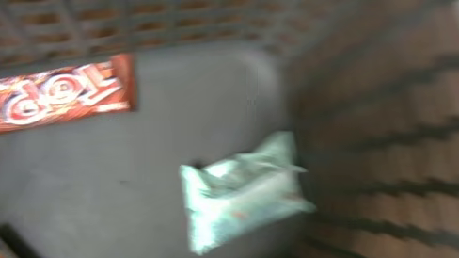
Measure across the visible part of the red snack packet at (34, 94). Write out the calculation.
Physical size: about 4.1 cm
Opposite edges: (31, 74), (40, 124)
Size in pixels = sqrt((40 - 31)^2 + (124 - 74)^2) = 51 px
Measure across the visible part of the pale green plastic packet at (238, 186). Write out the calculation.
Physical size: about 7.4 cm
Opposite edges: (229, 159), (254, 228)
Size in pixels = sqrt((254 - 229)^2 + (228 - 159)^2) = 73 px
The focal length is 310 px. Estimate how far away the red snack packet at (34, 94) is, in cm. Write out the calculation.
Depth = focal length * physical size / size in pixels = 310 * 4.1 / 51 = 24.9 cm
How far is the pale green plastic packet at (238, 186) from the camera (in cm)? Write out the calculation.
Depth = focal length * physical size / size in pixels = 310 * 7.4 / 73 = 31.4 cm
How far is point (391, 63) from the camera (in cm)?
20.0
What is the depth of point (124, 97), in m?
0.275
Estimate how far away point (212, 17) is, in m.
0.259
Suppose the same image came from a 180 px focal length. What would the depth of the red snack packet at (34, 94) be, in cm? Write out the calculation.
Depth = focal length * physical size / size in pixels = 180 * 4.1 / 51 = 14.5 cm
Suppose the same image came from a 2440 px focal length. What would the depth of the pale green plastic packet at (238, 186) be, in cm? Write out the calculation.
Depth = focal length * physical size / size in pixels = 2440 * 7.4 / 73 = 247.3 cm
